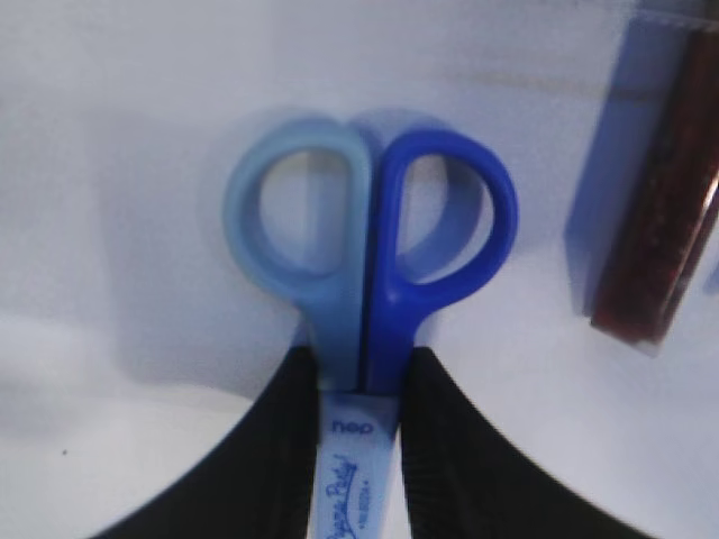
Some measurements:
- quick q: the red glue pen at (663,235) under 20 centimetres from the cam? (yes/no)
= yes
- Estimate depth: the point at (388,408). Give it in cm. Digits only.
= 11.2
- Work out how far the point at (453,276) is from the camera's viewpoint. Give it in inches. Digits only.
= 4.1
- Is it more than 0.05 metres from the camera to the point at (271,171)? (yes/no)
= yes
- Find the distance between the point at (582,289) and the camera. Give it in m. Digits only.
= 0.115
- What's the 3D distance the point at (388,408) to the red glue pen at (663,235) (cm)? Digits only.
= 6.1
